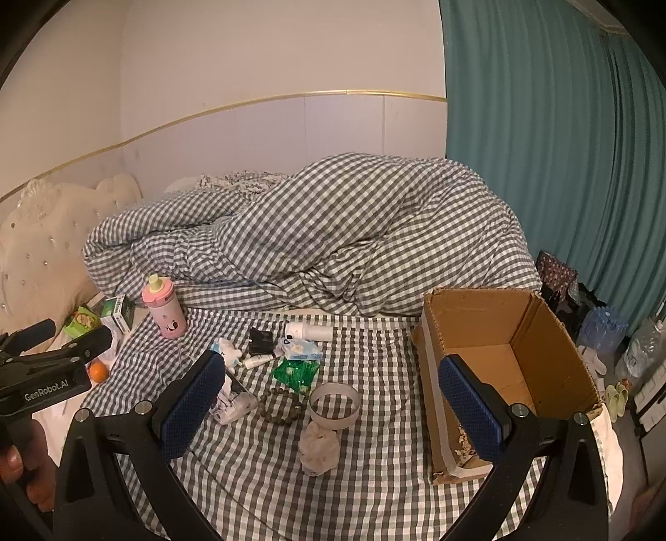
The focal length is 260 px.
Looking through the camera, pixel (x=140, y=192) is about 54 inches away.
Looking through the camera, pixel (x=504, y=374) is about 15 inches away.
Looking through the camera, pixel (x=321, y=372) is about 18 inches away.
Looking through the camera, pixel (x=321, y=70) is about 38 inches away.
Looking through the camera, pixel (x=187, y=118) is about 44 inches away.
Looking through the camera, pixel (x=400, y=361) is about 18 inches away.
